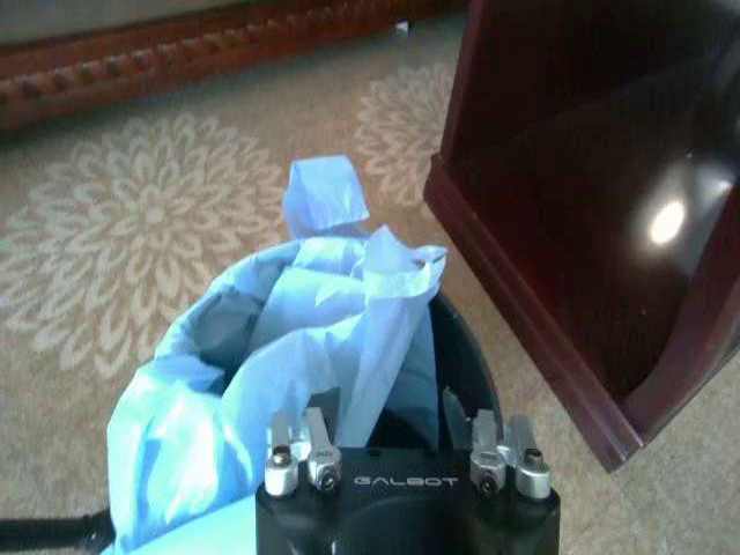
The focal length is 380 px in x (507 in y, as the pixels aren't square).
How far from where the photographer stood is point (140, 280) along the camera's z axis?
0.58m

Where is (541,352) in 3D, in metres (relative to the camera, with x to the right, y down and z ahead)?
(0.241, 0.077, 0.545)

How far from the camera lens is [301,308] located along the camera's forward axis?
0.28m

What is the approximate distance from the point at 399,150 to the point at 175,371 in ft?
2.08

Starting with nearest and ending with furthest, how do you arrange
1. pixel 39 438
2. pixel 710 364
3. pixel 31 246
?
pixel 710 364 < pixel 39 438 < pixel 31 246

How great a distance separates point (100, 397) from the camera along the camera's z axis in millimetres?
488

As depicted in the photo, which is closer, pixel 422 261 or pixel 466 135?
pixel 422 261

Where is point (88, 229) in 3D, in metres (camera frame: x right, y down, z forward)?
(-0.475, -0.064, 0.617)

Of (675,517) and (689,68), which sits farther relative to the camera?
(689,68)

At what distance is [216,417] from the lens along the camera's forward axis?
20.8 cm

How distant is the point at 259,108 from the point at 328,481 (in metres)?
0.80

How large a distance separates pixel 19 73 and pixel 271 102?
408mm

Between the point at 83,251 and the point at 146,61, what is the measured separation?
262mm

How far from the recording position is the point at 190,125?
764 mm

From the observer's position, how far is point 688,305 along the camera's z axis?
0.37m

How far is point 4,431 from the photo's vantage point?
458 millimetres

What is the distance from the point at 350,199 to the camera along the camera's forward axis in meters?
0.33
